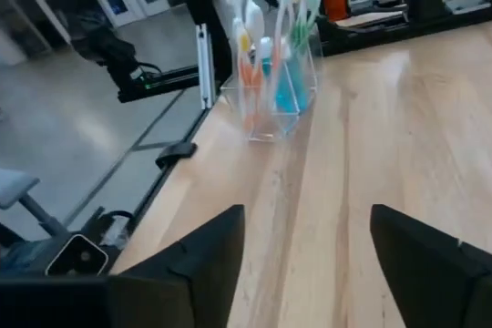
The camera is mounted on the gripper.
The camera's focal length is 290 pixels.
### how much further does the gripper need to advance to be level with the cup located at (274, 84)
~271 mm.

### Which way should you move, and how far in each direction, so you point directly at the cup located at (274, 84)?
Left by 17 mm / up by 22 mm.

